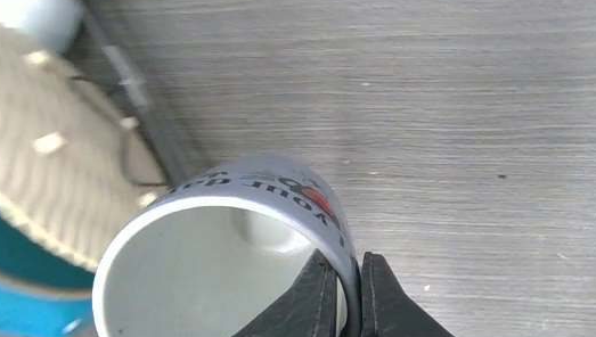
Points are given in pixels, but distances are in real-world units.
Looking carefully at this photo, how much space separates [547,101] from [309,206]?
25.7 centimetres

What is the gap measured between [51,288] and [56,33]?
0.209 meters

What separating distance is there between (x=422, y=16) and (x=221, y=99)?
16.1cm

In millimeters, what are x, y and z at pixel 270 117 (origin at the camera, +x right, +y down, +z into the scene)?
(-19, -37, 379)

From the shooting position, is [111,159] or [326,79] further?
[326,79]

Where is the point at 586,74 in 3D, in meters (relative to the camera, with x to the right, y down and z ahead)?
(0.193, -0.064, 0.312)

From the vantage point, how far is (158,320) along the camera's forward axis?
5.76 inches

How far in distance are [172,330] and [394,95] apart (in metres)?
0.250

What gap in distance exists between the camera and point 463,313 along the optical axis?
334 mm

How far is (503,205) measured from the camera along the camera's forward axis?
32.7cm

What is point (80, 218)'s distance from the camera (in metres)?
0.254

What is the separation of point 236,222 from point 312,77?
0.210 meters

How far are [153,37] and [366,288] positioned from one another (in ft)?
1.148

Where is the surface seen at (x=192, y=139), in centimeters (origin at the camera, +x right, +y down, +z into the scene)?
(-8.0, -2.2, 39.8)

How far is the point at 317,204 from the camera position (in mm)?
136

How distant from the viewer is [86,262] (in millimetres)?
254

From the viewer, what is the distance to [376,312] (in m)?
0.092

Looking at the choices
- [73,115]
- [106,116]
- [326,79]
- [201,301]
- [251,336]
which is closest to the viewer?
[251,336]

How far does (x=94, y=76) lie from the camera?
424mm

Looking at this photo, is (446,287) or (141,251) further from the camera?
(446,287)

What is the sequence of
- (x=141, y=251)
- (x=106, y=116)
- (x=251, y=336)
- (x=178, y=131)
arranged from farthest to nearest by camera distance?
1. (x=178, y=131)
2. (x=106, y=116)
3. (x=141, y=251)
4. (x=251, y=336)

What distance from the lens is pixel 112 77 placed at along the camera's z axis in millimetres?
420

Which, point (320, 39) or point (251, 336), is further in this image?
point (320, 39)
